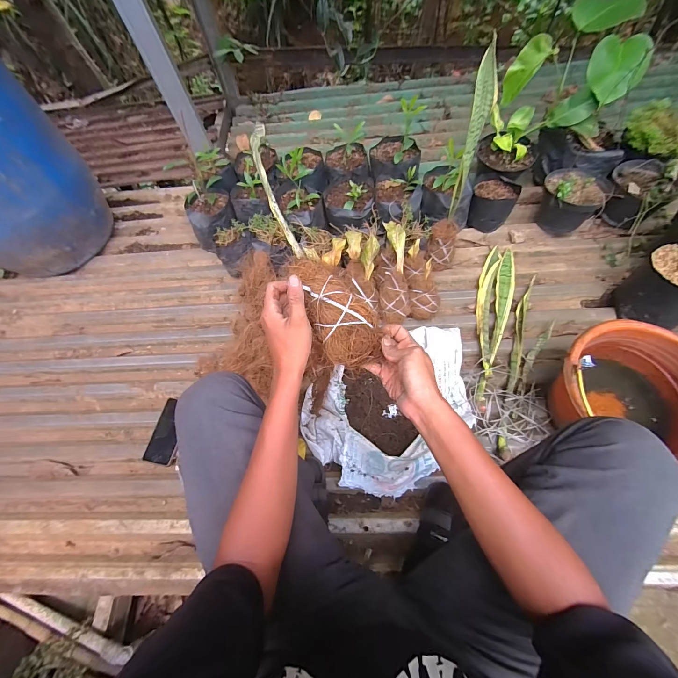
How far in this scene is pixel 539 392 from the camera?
769 mm

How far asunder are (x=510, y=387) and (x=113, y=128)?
1.94 meters

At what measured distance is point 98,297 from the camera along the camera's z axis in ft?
3.35

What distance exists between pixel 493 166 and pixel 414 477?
0.95m

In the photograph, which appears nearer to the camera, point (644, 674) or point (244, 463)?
point (644, 674)

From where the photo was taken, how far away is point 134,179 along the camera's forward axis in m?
1.30

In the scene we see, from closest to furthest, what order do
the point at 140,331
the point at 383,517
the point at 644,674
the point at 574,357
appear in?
the point at 644,674 → the point at 574,357 → the point at 383,517 → the point at 140,331

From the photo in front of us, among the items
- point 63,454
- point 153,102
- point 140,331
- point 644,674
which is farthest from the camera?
point 153,102

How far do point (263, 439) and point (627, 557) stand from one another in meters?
0.42

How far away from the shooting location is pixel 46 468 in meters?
0.79

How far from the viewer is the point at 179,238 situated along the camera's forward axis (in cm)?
115.6

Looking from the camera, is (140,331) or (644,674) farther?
(140,331)

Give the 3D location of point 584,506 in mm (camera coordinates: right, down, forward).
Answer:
(273, 186, 345)

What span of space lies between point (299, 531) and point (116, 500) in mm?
587

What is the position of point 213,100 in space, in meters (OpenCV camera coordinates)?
(-0.575, -1.097, 1.428)

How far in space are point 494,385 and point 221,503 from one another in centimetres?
64.7

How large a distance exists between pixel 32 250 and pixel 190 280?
1.538 ft

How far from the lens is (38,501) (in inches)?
30.08

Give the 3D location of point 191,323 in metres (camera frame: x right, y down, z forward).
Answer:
(-0.453, -0.047, 0.952)

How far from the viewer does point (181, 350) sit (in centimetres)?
92.2

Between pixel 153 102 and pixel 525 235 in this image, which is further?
pixel 153 102

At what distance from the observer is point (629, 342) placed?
669 mm

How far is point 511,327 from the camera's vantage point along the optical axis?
0.85 meters
